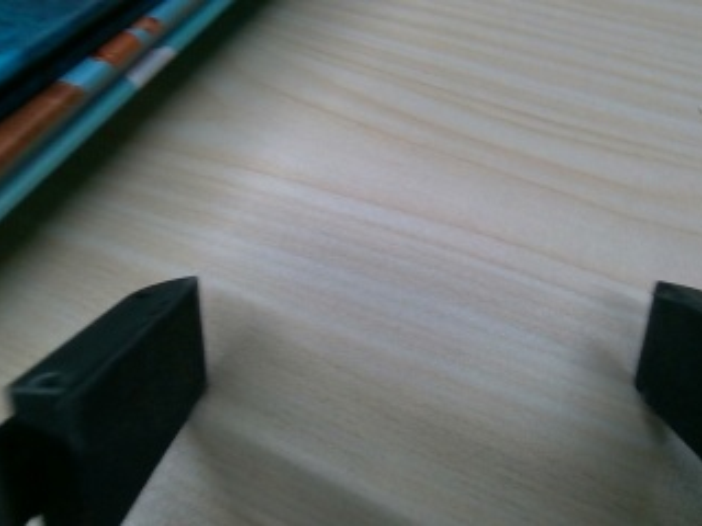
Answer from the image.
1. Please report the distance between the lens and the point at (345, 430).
Approximately 9.2 centimetres.
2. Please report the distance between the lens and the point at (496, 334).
Approximately 10.0 centimetres.
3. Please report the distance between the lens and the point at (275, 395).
Approximately 9.6 centimetres.
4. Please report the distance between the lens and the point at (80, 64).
Approximately 10.1 centimetres.
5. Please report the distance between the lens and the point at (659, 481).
Approximately 8.6 centimetres.
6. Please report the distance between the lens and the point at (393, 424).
Approximately 9.3 centimetres.
